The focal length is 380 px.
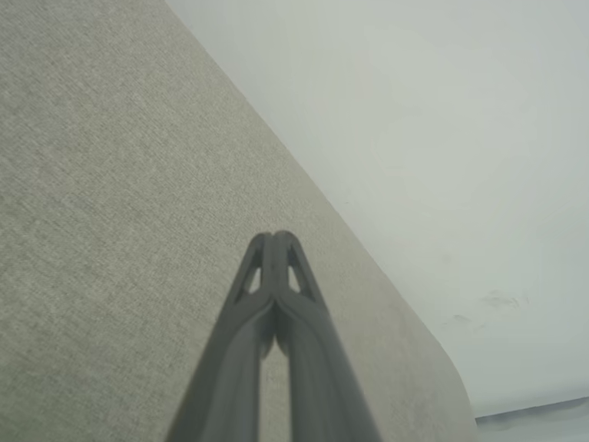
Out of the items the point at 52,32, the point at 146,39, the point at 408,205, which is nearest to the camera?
the point at 52,32

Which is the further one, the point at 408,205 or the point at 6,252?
the point at 408,205

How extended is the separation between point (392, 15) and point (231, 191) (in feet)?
1.313

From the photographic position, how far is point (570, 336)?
0.909m

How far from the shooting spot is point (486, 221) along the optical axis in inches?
28.70

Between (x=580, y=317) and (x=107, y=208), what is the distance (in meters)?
1.042

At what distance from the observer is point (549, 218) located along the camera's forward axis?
28.12 inches

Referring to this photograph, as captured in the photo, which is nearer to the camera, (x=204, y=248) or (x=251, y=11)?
(x=204, y=248)

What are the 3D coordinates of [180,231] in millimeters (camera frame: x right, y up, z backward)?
(-72, -6, -236)

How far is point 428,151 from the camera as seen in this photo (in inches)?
25.64

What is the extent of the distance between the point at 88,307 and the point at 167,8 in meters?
0.318

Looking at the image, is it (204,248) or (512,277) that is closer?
(204,248)

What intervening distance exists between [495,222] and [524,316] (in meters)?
0.302

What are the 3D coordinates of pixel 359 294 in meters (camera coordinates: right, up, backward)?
(0.072, -0.080, -0.418)

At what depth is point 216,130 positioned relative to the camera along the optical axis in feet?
1.077

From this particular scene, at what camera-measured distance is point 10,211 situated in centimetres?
15.9

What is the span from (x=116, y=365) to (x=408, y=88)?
566 millimetres

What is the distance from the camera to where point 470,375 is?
1031 millimetres

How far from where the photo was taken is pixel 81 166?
197 millimetres

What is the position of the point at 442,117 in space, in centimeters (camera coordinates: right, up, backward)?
(24.1, 17.1, -61.4)

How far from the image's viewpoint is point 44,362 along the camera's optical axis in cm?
14.9

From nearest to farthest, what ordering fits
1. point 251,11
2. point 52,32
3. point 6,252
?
1. point 6,252
2. point 52,32
3. point 251,11
